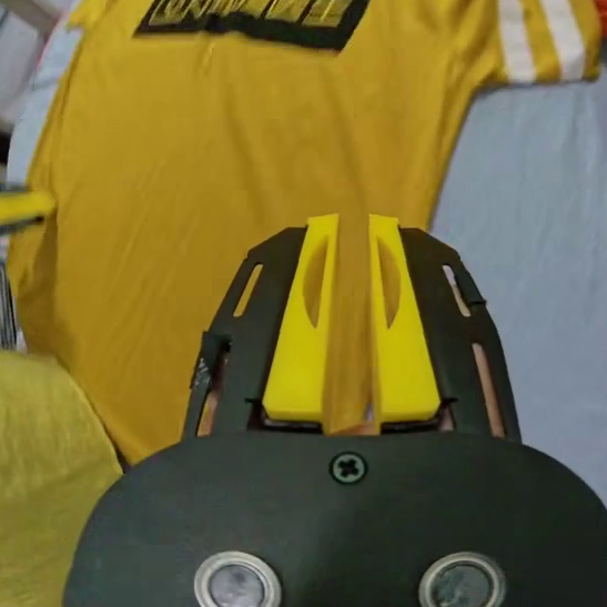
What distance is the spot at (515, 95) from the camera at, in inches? Roughly 8.7 in from the viewpoint.
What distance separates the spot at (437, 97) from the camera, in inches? About 9.6 in.
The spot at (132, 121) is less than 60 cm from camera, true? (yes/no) Yes.
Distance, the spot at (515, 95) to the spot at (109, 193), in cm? ~52.8 cm
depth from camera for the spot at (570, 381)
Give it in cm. About 24.8 cm from the camera.
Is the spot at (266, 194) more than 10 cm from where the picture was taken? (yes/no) Yes.
